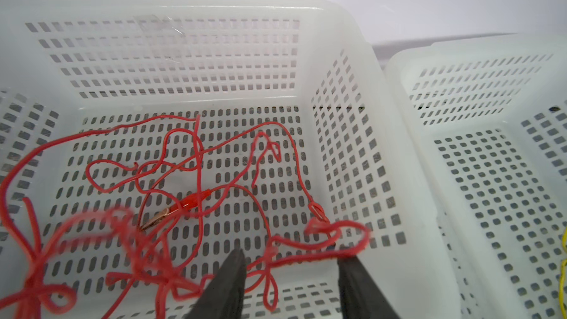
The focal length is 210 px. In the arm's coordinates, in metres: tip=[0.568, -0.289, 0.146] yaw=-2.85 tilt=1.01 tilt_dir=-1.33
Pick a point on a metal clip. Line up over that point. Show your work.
Metal clip: at (157, 218)
Where the gripper would land: (273, 271)
Error right in the image ~ -0.112 m
Error up in the image ~ 0.041 m
Image right, in the arm's axes = (cos(yaw), sin(yaw)) = (cos(-2.85), sin(-2.85)) = (-0.958, -0.287)
Image up, in the arm's axes = (-sin(yaw), cos(yaw)) = (0.287, -0.958)
Move = error right * image right + error up * image up = -0.112 * (-0.958, -0.287) + 0.041 * (0.287, -0.958) = (0.119, -0.007) m
New position = tip + move = (0.568, -0.289) + (0.119, -0.007) = (0.687, -0.296) m
Length of the move = sqrt(0.119**2 + (-0.007)**2) = 0.119 m
Lined up before the move (within 0.02 m)? 0.119 >= 0.02, so no
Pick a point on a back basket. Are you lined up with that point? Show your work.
Back basket: at (358, 52)
Where the gripper would land: (273, 271)
Error right in the image ~ 0.064 m
Error up in the image ~ 0.151 m
Image right, in the arm's axes = (cos(yaw), sin(yaw)) = (cos(-2.85), sin(-2.85)) = (-0.958, -0.287)
Image up, in the arm's axes = (-sin(yaw), cos(yaw)) = (0.287, -0.958)
Move = error right * image right + error up * image up = 0.064 * (-0.958, -0.287) + 0.151 * (0.287, -0.958) = (-0.018, -0.163) m
New position = tip + move = (0.568, -0.289) + (-0.018, -0.163) = (0.550, -0.452) m
Length of the move = sqrt((-0.018)**2 + (-0.163)**2) = 0.164 m
Lined up (within 0.02 m)? 0.164 >= 0.02, so no
